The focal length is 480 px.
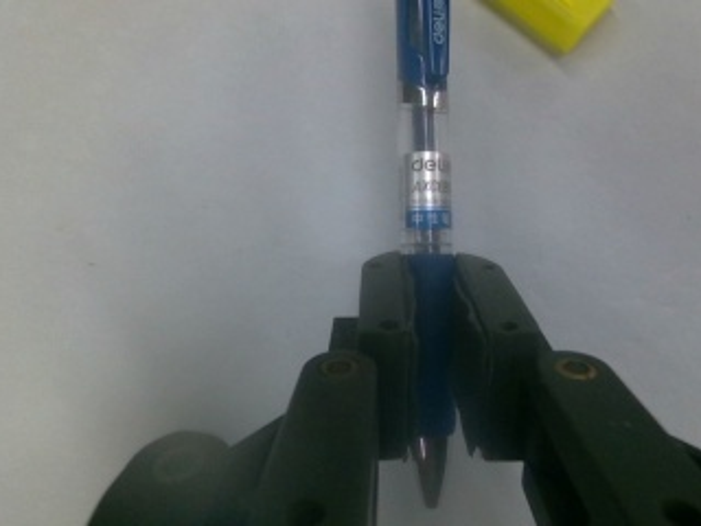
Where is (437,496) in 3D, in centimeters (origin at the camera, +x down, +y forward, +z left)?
(6.0, 12.0, -2.2)

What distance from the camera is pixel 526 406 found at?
0.222 ft

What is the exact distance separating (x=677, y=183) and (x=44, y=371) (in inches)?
7.32

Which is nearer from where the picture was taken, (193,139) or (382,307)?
(382,307)

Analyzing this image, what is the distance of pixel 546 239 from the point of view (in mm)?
129

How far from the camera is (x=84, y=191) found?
14.5cm

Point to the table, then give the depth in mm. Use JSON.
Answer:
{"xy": [119, 165], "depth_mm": 144}

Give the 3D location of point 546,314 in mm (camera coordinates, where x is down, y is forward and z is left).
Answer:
(14, 127, -54)

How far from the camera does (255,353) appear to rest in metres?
0.134

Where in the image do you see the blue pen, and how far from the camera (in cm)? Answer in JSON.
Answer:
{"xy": [426, 165], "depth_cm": 8.9}

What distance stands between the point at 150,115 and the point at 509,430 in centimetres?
13.2

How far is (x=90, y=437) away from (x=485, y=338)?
0.387 feet

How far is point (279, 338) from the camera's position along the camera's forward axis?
0.134m

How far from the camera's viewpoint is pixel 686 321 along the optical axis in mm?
123

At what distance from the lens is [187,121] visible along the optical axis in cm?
14.4

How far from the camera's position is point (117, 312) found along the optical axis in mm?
139

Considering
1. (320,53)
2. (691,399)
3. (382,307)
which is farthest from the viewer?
(320,53)

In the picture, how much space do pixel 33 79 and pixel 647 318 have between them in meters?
0.192

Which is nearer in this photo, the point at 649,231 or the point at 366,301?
the point at 366,301
